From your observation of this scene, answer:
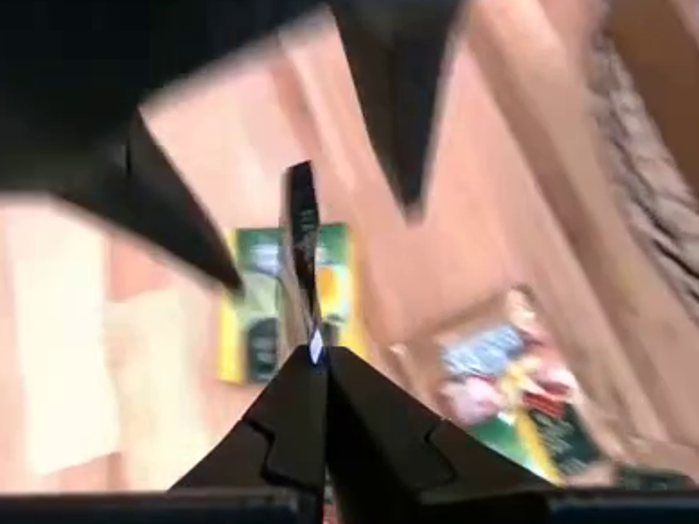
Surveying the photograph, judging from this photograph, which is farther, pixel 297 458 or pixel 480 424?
pixel 480 424

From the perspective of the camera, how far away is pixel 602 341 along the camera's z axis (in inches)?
10.21

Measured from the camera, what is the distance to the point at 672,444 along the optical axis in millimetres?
244

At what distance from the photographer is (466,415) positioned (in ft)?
0.810

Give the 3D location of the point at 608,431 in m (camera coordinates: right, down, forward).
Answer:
(0.102, 0.068, 0.246)

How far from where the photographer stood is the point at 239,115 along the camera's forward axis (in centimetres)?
30.6

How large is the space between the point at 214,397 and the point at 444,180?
14.9cm

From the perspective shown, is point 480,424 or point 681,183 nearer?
point 480,424

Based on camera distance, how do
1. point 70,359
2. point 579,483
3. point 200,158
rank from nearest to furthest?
point 579,483 < point 70,359 < point 200,158

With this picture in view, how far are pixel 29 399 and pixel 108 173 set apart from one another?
7.91 inches

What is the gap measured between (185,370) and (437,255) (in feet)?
0.416

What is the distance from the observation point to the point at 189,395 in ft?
0.840

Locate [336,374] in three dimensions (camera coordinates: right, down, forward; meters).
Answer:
(-0.002, 0.017, 0.091)

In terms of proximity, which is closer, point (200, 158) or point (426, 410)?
point (426, 410)

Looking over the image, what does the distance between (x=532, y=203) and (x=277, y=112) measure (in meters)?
0.134

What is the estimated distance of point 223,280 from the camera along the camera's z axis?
0.457ft

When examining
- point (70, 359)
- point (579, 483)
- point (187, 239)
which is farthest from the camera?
point (70, 359)

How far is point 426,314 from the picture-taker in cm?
26.6

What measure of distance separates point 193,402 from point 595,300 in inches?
7.15

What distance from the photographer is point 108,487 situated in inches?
9.58

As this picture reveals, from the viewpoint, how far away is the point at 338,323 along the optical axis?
265mm

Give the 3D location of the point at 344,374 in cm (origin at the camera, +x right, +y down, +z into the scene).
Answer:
(-0.1, 1.7, 9.1)
